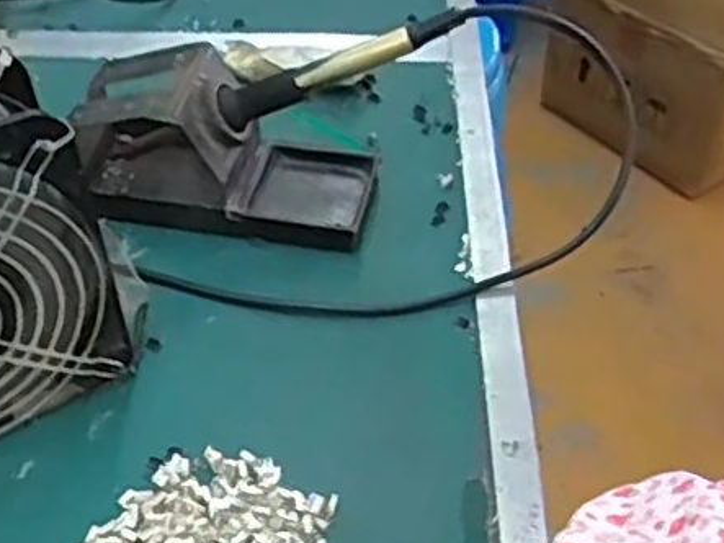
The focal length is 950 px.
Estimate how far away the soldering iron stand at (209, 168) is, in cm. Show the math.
Edges: (71, 119), (375, 162)
True size ≈ 16.4 cm
Apparent size = √((375 − 71)² + (162 − 119)²) = 307 px
Depth = focal length × true size / apparent size = 950 × 16.4 / 307 = 50.7 cm
